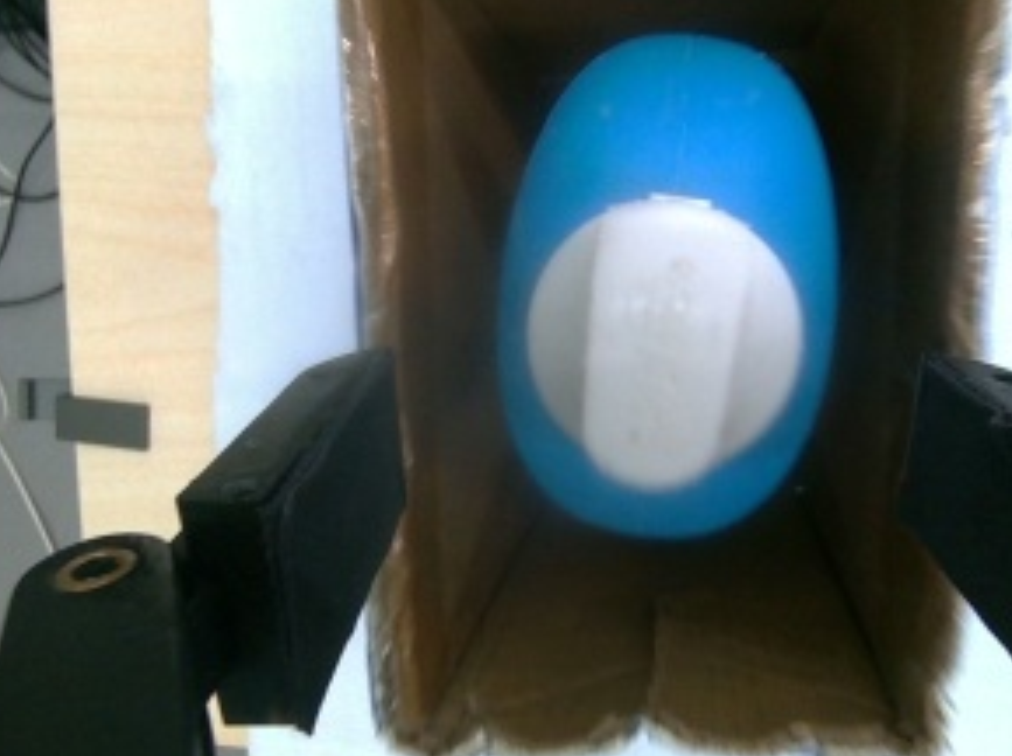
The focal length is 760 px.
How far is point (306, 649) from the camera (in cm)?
7.2
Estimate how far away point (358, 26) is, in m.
0.120
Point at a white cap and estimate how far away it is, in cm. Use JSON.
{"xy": [667, 320], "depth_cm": 9.6}
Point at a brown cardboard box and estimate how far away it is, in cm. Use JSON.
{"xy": [793, 642], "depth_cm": 14.7}
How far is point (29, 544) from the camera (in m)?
1.089
